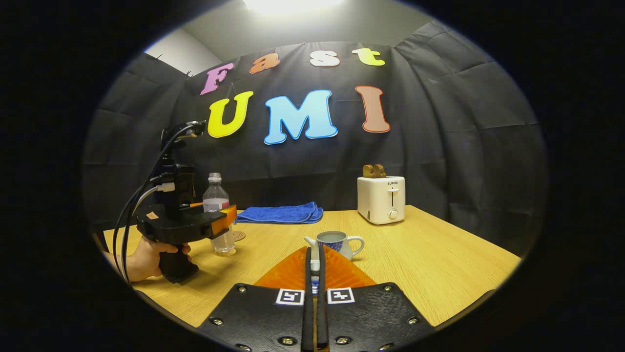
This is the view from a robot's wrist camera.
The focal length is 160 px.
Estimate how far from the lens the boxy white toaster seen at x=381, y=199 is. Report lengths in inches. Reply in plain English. From the viewpoint of this photo, the boxy white toaster seen at x=381, y=199 is 17.1 in away.
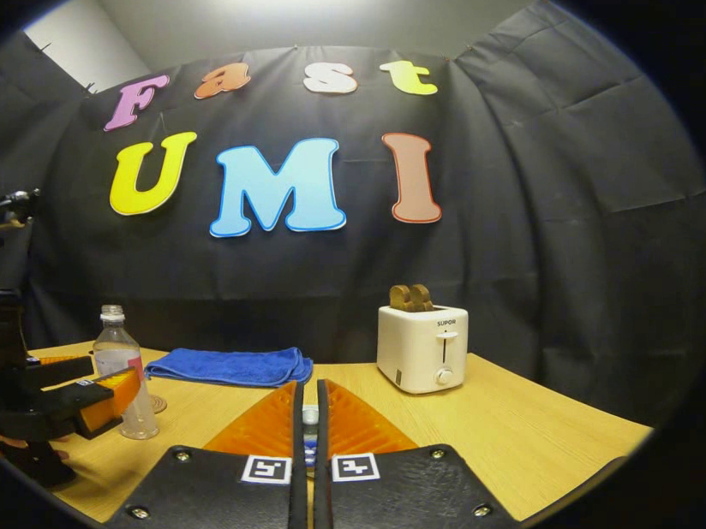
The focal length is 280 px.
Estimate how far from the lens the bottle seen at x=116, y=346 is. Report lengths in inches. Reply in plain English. From the viewpoint of this photo, the bottle seen at x=116, y=346 is 7.9 in away.
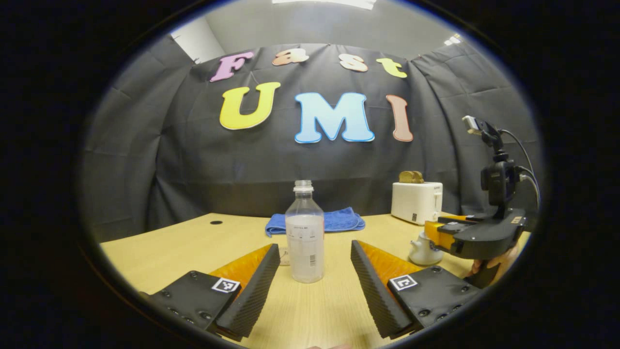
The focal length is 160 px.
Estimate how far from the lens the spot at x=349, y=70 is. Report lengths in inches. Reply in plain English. From the viewpoint of this photo, the spot at x=349, y=70 is 27.8 in away.
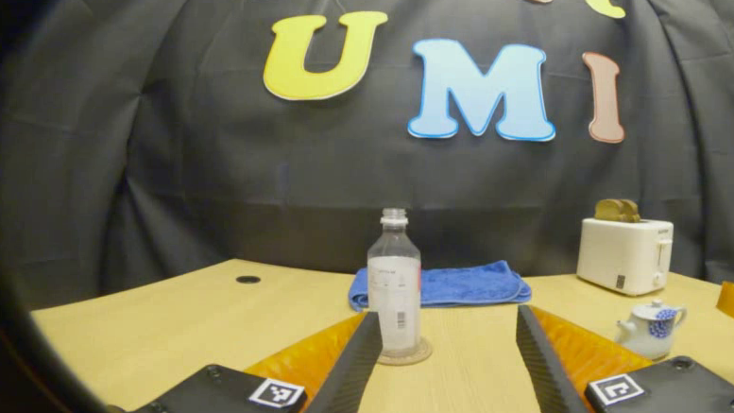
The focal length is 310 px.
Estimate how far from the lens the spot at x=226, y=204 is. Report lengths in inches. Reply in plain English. From the viewpoint of this photo, the spot at x=226, y=204 is 30.5 in away.
